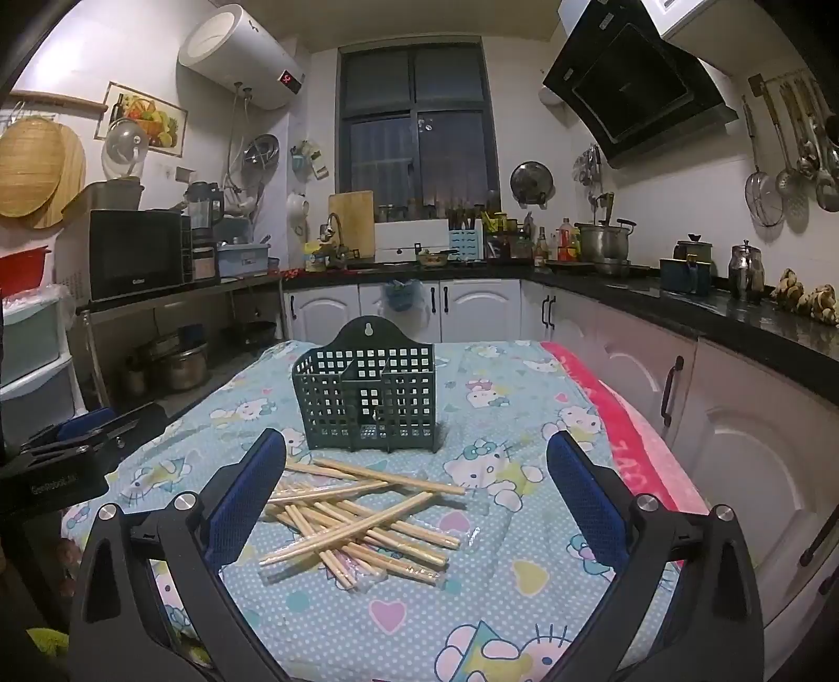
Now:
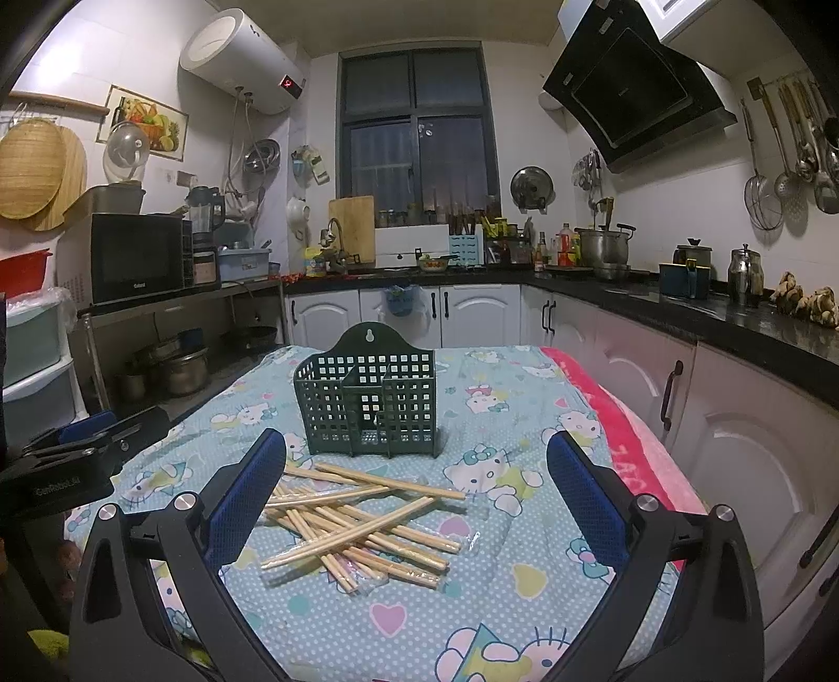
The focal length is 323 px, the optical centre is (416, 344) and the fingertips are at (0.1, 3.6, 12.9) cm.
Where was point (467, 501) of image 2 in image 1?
[467, 497]
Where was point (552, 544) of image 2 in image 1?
[553, 540]
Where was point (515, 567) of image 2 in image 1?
[516, 564]
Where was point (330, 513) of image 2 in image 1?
[328, 509]
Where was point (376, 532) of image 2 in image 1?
[375, 527]
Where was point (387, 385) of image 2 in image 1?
[387, 380]
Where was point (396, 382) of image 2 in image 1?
[395, 376]
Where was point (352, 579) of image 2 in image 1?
[351, 575]
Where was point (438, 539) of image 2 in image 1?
[438, 535]
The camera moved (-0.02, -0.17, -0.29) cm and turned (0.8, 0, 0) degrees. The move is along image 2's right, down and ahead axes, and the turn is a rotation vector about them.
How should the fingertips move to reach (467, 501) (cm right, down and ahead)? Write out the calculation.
Same point in image 1: (467, 497)
Lens distortion: small
Without the rotation = (467, 497) rotated by (-0.8, 0, 0) degrees = (467, 503)
Shift in y = 503 - 501 = 2 px, too small to triangulate
Depth by eye ≈ 30.4 cm
Right of the camera ≈ 5.2 cm
Down from the camera ≈ 16.3 cm
Offset = (right, down, depth) - fingertips = (5.2, 16.3, 30.4) - (0.1, 3.6, 12.9) = (5.1, 12.7, 17.5) cm
Between the fingers? no
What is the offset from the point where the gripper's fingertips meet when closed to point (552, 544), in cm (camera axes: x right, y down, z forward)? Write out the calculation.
Same point in image 1: (553, 540)
Lens distortion: too large to triangulate
Depth by eye ≈ 22.9 cm
Right of the camera ≈ 12.1 cm
Down from the camera ≈ 17.9 cm
Offset = (right, down, depth) - fingertips = (12.1, 17.9, 22.9) - (0.1, 3.6, 12.9) = (12.0, 14.3, 10.0) cm
Between the fingers? no
